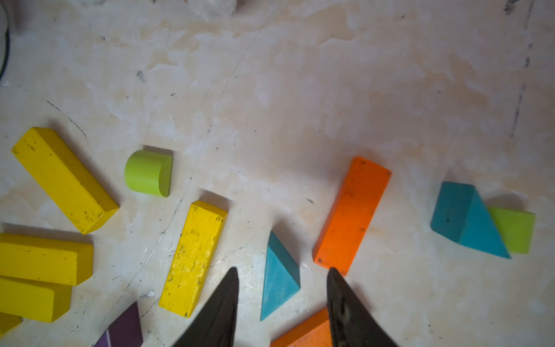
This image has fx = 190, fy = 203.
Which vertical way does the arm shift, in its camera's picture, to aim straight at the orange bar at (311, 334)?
Down
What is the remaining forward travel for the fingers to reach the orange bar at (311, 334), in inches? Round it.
About 1 inch
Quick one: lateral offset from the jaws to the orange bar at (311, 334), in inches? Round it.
Right by 1 inch
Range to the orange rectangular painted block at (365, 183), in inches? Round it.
About 6 inches
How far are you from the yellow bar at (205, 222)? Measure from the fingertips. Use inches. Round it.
About 4 inches
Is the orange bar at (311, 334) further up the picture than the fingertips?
No
